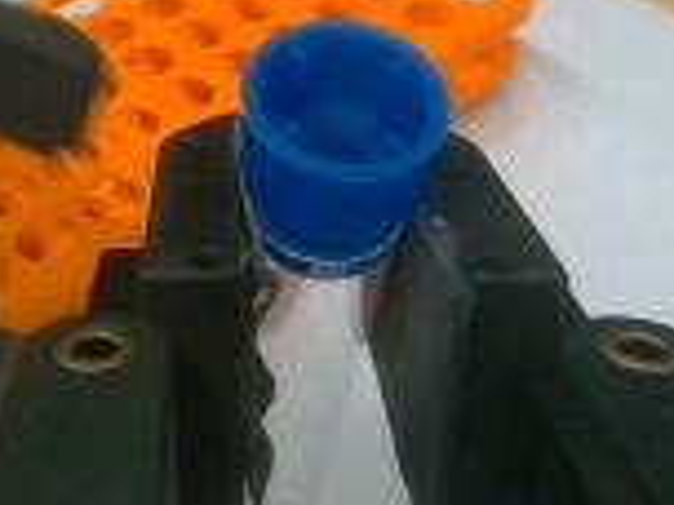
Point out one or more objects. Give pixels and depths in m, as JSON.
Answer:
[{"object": "blue cap", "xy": [348, 135], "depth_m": 0.084}]

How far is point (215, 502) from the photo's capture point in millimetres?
84

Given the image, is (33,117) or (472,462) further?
(33,117)

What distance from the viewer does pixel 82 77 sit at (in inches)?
6.36

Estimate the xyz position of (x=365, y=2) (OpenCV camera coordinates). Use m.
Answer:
(0.010, -0.090, 0.341)

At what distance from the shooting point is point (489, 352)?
0.08m

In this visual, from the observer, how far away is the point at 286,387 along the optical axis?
0.321ft

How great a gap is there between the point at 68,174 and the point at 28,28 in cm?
13.2

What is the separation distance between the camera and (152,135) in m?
0.29

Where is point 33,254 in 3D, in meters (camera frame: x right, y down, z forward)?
(-0.088, 0.001, 0.272)

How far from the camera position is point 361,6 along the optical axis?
1.116ft

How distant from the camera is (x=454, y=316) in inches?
3.10

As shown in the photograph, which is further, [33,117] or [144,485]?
[33,117]

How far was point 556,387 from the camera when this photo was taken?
0.249 feet

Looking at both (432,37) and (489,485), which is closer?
(489,485)

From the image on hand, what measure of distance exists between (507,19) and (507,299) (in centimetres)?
28.1

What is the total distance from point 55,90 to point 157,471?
0.12 metres
